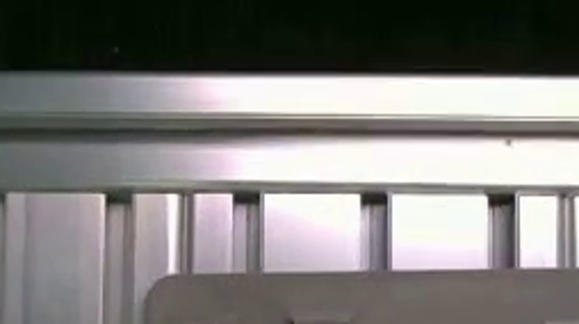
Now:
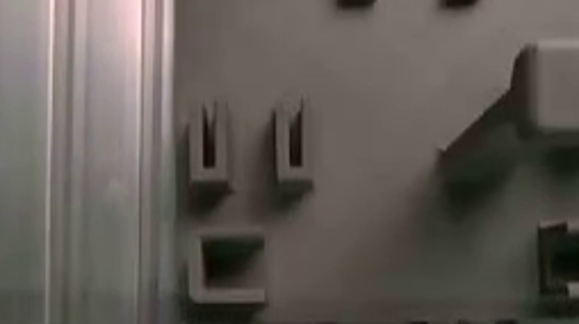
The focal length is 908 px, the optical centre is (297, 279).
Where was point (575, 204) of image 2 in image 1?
out of view
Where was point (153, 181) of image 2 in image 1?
out of view
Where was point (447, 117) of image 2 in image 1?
out of view
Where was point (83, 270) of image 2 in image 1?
out of view
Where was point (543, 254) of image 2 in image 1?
out of view
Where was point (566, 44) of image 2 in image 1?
out of view
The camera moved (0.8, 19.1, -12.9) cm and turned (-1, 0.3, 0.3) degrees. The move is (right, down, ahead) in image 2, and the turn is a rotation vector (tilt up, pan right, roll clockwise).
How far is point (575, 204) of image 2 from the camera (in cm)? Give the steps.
Same point in image 1: out of view, so can't triangulate
Depth ≈ 39.6 cm
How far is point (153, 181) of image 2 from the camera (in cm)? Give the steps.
Same point in image 1: out of view, so can't triangulate
Depth ≈ 40.1 cm
